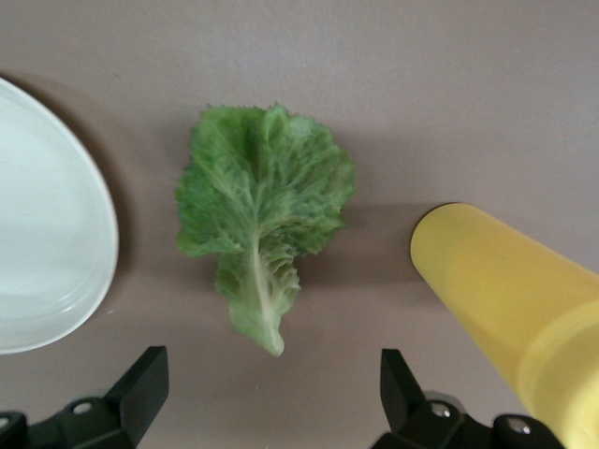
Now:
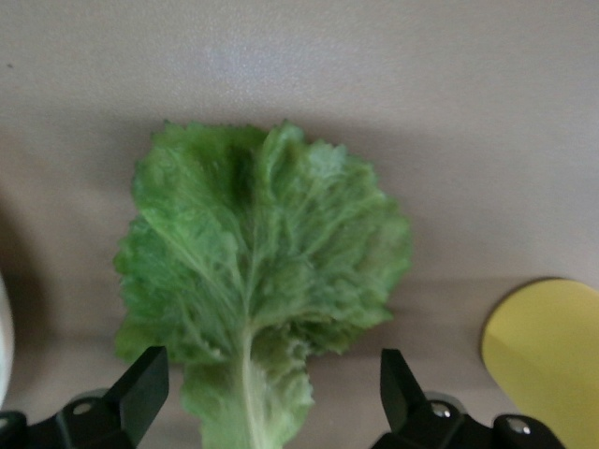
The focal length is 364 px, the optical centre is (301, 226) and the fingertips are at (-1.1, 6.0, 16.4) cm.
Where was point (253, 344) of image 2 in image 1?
[260, 242]
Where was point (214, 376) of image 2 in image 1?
[236, 265]
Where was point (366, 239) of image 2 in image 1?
[328, 175]
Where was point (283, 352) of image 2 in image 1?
[279, 250]
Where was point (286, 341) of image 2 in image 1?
[281, 244]
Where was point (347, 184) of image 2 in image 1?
[315, 141]
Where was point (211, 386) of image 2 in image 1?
[234, 272]
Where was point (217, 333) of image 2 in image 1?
[238, 234]
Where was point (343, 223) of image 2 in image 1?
[314, 165]
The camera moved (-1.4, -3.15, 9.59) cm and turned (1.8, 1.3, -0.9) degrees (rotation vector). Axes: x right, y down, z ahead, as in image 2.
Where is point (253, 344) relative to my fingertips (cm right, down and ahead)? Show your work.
Match in image 1: (260, 242)
Lens distortion: small
Without the rotation = (260, 242) rotated by (-1.8, -1.3, 0.9) degrees = (251, 253)
Shift in y = 253 - 344 = -91 px
Pixels from centre = 253 - 226 = 27 px
Depth = (focal length · move down - pixels from centre · move ahead) / shift = (364 · (-3.15) - 27 · 9.59) / (-91) = (-1146.6 - 258.93) / (-91) = -1405.53 / (-91) = 15.4 cm
Right of the camera = (x - centre x) · depth / focal length = (253 - 301) · 15.4 / 364 = -2.0 cm
Down from the camera = (y - centre y) · depth / focal length = (344 - 226) · 15.4 / 364 = 5.0 cm
Offset = (right, down, depth) - fingertips = (-2.0, 5.0, 15.4) - (-1.1, 6.0, 16.4) = (-0.9, -1.0, -1.0) cm
Between the fingers? yes
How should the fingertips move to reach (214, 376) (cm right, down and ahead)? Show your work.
Match in image 1: (236, 265)
Lens distortion: small
Without the rotation = (236, 265) rotated by (-1.8, -1.3, 0.9) degrees = (226, 276)
Shift in y = 276 - 376 = -100 px
Pixels from centre = 276 - 226 = 50 px
Depth = (focal length · move down - pixels from centre · move ahead) / shift = (364 · (-3.15) - 50 · 9.59) / (-100) = (-1146.6 - 479.5) / (-100) = -1626.1 / (-100) = 16.3 cm
Right of the camera = (x - centre x) · depth / focal length = (214 - 301) · 16.3 / 364 = -3.9 cm
Down from the camera = (y - centre y) · depth / focal length = (376 - 226) · 16.3 / 364 = 6.7 cm
Offset = (right, down, depth) - fingertips = (-3.9, 6.7, 16.3) - (-1.1, 6.0, 16.4) = (-2.8, 0.7, -0.1) cm
Between the fingers? maybe
